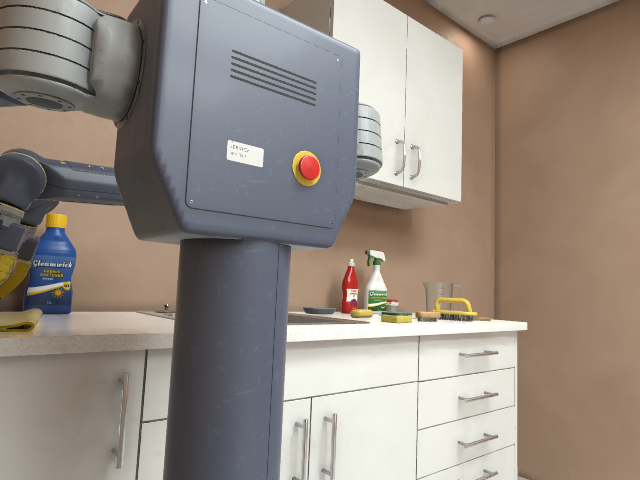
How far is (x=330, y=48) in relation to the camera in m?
0.665

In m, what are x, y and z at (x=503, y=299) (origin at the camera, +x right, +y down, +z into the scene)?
(1.108, 0.359, 2.811)

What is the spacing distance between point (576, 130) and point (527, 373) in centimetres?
139.2

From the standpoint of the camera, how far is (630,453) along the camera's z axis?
7.355 ft

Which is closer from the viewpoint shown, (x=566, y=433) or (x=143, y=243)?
(x=143, y=243)

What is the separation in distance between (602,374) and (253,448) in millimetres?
2399

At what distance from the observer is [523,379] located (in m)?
2.671

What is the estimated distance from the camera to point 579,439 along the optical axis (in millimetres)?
2418

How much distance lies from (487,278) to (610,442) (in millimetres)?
1018

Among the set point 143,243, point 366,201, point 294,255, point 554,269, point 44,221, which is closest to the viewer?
point 44,221

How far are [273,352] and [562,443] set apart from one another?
2.508m

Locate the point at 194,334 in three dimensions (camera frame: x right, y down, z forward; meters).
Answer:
(-0.152, 0.114, 0.564)

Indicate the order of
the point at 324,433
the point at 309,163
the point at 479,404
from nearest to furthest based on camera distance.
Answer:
the point at 309,163 → the point at 324,433 → the point at 479,404

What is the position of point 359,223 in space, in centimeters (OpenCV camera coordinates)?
(18.2, -7.6, 214.0)

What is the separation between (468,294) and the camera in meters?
2.679

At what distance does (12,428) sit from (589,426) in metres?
2.571

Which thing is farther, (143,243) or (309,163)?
(143,243)

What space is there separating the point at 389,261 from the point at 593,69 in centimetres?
158.1

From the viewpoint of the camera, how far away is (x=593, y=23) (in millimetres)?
2569

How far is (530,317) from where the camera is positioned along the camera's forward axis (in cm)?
267.6

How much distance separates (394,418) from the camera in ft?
4.495

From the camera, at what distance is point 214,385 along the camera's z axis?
1.806 ft
